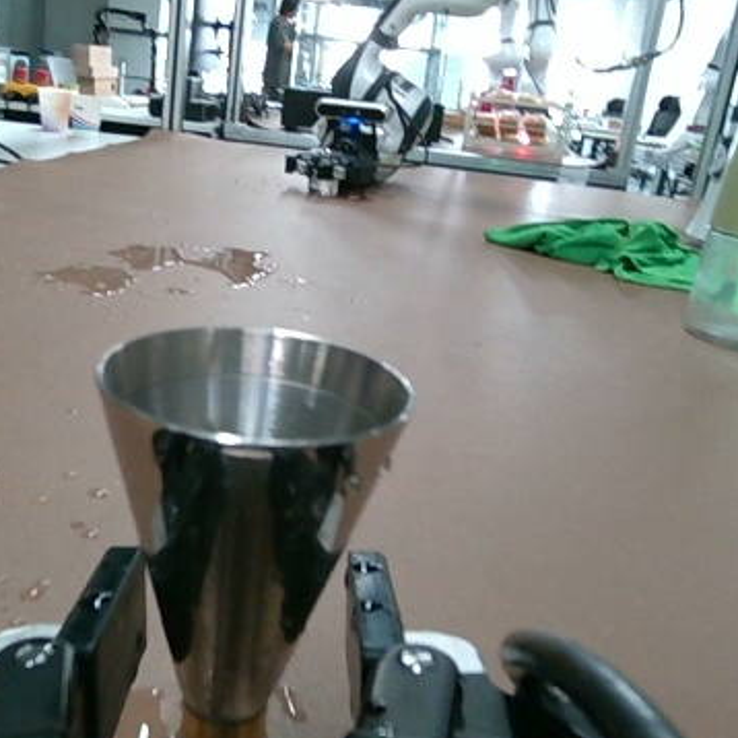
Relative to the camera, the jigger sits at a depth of 3.8 inches.
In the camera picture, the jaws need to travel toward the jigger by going up.
